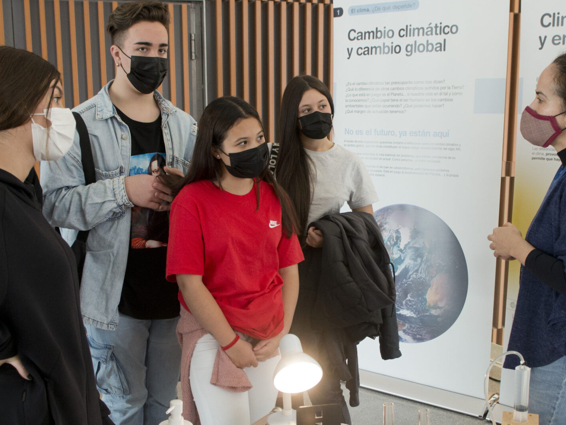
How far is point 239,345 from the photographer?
83.1 inches

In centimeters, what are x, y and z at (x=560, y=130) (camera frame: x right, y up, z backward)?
(88, 26, -203)

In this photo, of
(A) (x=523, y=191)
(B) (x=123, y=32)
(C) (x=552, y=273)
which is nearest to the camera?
(C) (x=552, y=273)

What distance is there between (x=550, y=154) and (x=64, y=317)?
264 cm

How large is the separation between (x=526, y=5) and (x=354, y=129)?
119 cm

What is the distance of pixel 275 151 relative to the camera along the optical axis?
2.37 m

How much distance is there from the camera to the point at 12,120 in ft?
4.62

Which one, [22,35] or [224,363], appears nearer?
[224,363]

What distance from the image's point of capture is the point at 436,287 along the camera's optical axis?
12.3 feet

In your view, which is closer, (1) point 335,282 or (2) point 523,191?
(1) point 335,282

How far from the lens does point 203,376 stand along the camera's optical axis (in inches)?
83.5

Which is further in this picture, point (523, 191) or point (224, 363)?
point (523, 191)

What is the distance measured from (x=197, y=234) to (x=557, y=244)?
1124 mm

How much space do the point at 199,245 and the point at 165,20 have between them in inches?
33.7

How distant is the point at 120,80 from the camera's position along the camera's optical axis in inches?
93.0

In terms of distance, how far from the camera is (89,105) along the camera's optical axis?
7.62 ft

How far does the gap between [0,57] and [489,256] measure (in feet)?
9.18

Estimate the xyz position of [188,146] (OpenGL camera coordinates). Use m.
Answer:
(-0.36, 0.25, -2.49)

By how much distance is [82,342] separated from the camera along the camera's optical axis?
59.6 inches

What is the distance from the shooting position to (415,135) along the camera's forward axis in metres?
3.73

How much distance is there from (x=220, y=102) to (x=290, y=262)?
61cm

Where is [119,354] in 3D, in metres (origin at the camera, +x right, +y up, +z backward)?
(-0.61, -0.53, -2.40)

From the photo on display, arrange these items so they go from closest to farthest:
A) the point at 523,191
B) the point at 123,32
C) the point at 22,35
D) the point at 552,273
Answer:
the point at 552,273, the point at 123,32, the point at 523,191, the point at 22,35
